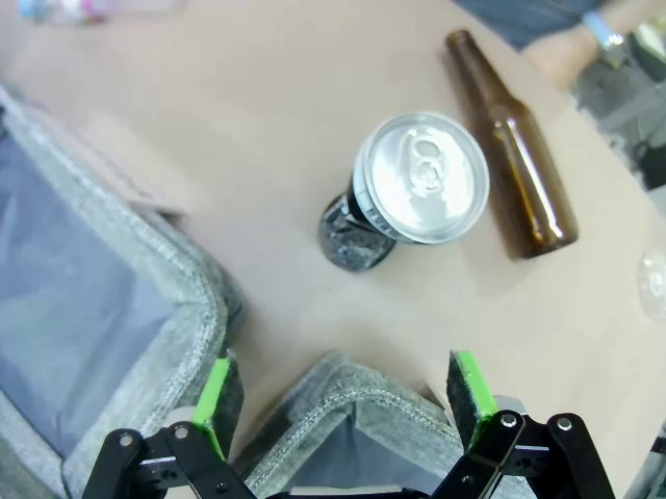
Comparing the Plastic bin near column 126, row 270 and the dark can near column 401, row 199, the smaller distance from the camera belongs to the dark can.
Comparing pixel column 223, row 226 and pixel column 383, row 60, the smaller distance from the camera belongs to pixel column 223, row 226.
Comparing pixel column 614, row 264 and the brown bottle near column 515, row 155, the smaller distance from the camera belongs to the brown bottle near column 515, row 155.
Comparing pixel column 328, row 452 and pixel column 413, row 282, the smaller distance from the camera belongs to pixel column 328, row 452.
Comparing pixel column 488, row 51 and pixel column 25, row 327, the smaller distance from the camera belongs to pixel column 25, row 327.
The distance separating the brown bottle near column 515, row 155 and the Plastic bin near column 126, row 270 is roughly 28.9 cm.
